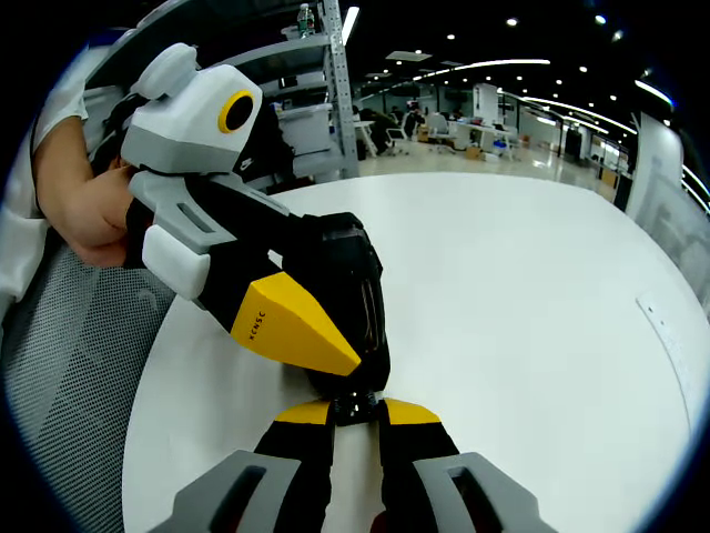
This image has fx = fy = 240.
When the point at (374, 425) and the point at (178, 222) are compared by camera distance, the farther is the point at (374, 425).
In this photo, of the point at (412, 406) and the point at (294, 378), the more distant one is the point at (294, 378).
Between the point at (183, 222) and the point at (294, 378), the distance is 12 centimetres.
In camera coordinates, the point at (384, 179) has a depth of 49 centimetres.
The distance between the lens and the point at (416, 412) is 9 centimetres.
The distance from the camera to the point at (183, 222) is 7 centimetres.
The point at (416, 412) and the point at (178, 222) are 12 centimetres apart.
